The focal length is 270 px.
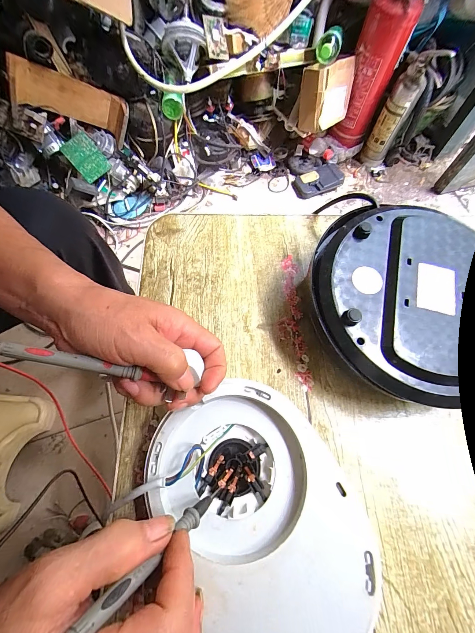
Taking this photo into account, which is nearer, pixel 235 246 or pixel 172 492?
pixel 172 492

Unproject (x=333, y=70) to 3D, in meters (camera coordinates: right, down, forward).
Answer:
(0.299, -0.767, 0.850)

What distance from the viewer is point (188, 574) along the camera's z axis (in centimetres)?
15.3

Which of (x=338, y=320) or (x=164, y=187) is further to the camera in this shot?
(x=164, y=187)

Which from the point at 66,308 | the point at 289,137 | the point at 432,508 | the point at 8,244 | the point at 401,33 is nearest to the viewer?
the point at 66,308

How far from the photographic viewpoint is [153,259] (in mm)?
352

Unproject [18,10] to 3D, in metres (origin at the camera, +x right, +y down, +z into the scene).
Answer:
(-0.561, -0.786, 0.699)

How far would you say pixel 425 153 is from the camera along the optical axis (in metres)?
1.099

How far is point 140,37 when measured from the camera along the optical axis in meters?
0.817

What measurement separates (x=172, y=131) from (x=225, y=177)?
0.230 m

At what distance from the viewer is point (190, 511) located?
199 millimetres

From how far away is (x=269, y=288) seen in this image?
0.341m

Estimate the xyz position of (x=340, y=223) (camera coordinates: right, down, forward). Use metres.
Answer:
(0.115, -0.104, 0.305)

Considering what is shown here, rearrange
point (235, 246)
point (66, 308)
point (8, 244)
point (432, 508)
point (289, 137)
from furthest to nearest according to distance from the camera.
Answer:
1. point (289, 137)
2. point (235, 246)
3. point (432, 508)
4. point (8, 244)
5. point (66, 308)

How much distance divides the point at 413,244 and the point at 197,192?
896mm

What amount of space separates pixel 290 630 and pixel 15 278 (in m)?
0.323

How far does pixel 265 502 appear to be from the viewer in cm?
22.5

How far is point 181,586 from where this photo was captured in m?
0.146

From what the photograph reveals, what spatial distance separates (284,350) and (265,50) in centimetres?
98.2

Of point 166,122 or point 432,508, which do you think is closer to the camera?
point 432,508

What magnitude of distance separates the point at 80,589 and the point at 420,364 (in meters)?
0.277

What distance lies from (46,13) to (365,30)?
89.3 cm

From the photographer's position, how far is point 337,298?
0.266 m
